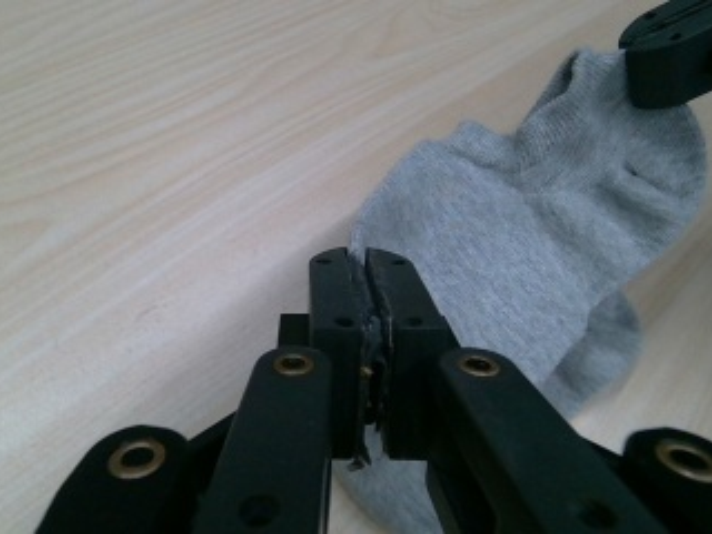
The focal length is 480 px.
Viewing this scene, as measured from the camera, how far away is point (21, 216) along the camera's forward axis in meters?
0.182

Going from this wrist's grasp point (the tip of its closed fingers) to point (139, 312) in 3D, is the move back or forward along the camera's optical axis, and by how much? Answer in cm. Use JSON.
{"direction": "forward", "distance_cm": 5.8}

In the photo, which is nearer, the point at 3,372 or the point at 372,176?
the point at 3,372

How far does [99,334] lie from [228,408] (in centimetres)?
5.4

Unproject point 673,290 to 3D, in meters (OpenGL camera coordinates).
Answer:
(0.145, -0.011, -0.234)

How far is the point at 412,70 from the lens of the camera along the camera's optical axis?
0.289 meters

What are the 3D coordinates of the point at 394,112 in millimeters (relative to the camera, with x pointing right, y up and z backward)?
(20, 84, -264)

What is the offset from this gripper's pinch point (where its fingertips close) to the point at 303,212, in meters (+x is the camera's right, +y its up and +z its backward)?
(-0.024, 0.032, -0.100)

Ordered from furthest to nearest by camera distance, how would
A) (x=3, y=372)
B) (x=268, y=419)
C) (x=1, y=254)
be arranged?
1. (x=1, y=254)
2. (x=3, y=372)
3. (x=268, y=419)

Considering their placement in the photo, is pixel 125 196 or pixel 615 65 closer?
pixel 615 65

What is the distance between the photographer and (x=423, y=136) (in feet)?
0.845

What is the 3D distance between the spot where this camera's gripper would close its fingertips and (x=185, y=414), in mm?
83

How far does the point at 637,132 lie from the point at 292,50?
188mm

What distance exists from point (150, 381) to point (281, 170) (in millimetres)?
112

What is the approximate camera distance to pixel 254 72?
259mm

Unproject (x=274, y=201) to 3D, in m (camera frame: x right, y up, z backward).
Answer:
(-0.037, 0.029, -0.213)

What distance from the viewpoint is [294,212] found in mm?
213

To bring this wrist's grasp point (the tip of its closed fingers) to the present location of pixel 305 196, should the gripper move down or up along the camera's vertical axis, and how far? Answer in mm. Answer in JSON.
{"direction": "up", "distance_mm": 39}

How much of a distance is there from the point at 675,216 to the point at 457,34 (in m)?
0.211

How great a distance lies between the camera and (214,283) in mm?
185

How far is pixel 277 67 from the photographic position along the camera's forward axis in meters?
0.265

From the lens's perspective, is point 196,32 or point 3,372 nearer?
point 3,372

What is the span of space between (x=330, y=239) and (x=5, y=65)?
7.31 inches

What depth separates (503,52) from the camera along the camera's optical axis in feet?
1.044

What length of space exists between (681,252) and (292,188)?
0.632 feet

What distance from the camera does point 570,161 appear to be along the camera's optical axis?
0.545ft

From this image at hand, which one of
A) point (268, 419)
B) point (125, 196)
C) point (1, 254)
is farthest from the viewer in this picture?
point (125, 196)
